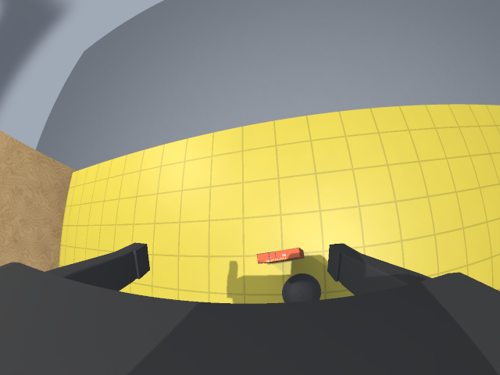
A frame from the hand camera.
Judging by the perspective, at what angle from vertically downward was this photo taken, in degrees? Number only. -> 25
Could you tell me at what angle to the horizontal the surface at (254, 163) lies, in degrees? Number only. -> 0
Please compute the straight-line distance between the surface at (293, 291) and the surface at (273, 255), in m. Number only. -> 0.06
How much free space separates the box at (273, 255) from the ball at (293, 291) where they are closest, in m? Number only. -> 0.02
